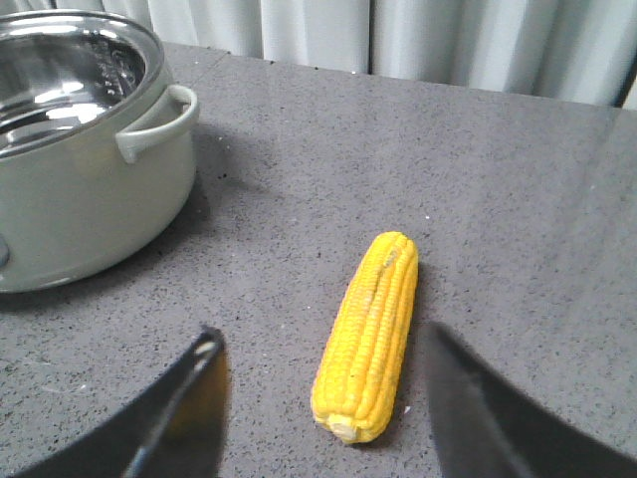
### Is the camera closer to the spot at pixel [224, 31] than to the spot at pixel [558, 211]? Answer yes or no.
no

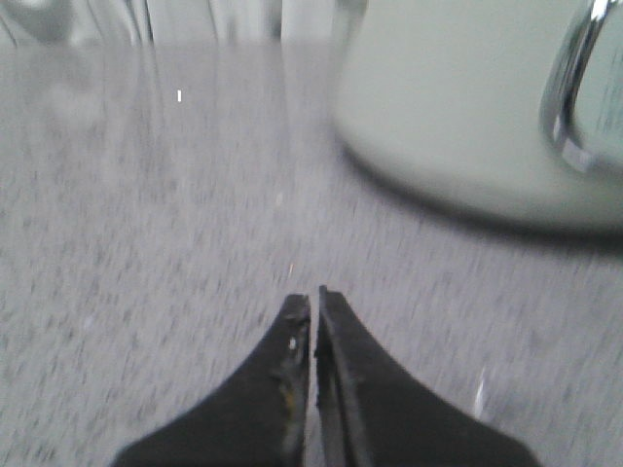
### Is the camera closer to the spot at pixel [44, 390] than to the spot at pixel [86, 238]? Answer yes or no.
yes

